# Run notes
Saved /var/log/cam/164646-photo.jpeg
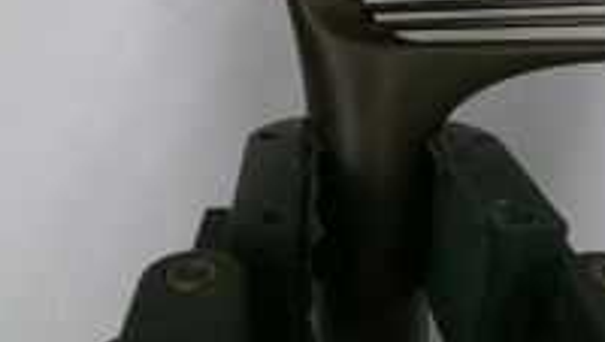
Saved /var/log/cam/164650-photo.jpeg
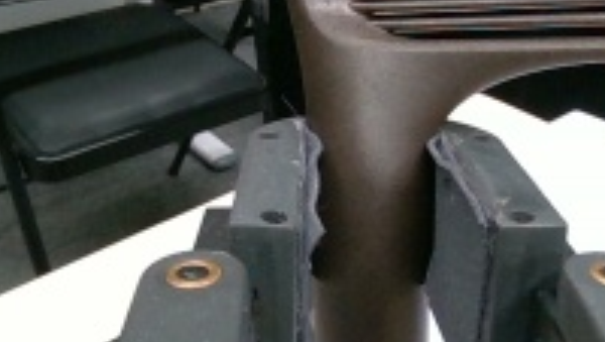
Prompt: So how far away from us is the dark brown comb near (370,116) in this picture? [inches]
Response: Roughly 3.9 inches from the viewpoint.

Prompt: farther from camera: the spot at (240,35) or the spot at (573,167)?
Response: Looks like the spot at (240,35).

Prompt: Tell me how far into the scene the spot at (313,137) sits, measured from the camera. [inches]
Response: That's 4.1 inches.

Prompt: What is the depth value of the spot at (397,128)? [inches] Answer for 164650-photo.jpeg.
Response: Approximately 3.9 inches.

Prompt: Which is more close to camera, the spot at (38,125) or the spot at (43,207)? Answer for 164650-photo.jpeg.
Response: The spot at (38,125) is nearer.

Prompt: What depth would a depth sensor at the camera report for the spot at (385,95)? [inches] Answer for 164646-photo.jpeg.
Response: Maybe 3.6 inches.

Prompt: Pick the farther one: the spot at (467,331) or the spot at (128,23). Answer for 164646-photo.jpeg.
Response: the spot at (128,23)

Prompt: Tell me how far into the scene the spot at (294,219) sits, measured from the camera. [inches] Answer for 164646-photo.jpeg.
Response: 3.1 inches or so.

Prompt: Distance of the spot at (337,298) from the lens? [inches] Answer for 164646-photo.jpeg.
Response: The camera is 3.8 inches from the spot at (337,298).

